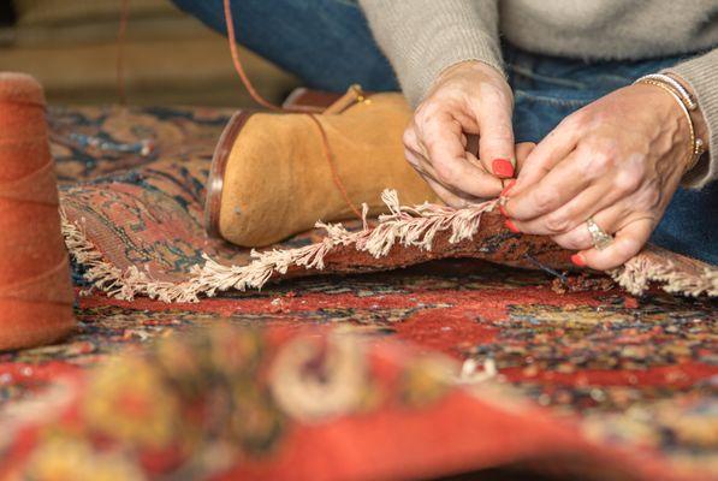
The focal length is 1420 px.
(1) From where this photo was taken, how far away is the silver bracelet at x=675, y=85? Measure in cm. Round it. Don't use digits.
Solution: ninety-three centimetres
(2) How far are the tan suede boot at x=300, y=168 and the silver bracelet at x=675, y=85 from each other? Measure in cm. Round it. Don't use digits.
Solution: thirty-two centimetres
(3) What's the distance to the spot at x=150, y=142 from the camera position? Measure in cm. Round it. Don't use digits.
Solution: one hundred forty-six centimetres
